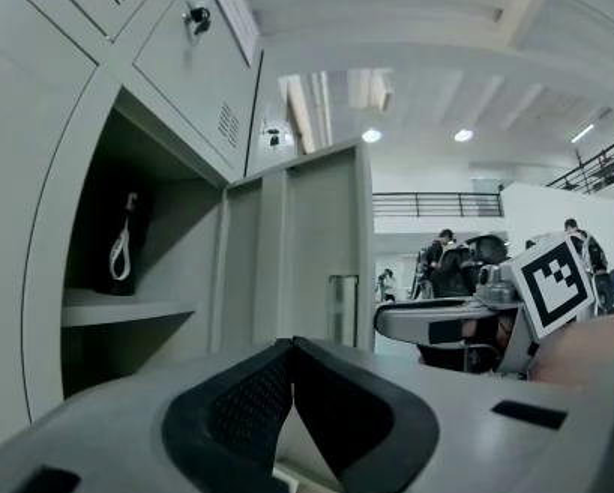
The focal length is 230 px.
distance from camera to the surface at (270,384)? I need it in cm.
about 8.7 centimeters
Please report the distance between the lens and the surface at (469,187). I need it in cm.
about 558.4 centimeters
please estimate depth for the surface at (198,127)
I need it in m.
about 0.267 meters
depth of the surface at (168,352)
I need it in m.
about 0.361 meters
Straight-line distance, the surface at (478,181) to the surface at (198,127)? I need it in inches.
about 291.9 inches
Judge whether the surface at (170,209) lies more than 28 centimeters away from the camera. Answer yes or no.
yes
